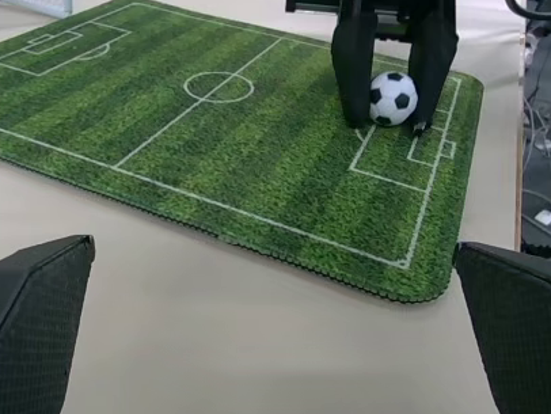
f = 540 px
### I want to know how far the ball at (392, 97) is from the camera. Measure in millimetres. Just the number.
230

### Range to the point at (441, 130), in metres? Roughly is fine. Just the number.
0.24

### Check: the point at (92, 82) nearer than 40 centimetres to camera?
yes

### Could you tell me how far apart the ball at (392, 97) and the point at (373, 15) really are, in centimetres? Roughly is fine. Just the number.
4

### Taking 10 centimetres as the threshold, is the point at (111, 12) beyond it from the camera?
yes

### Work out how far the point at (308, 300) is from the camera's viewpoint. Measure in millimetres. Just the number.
148

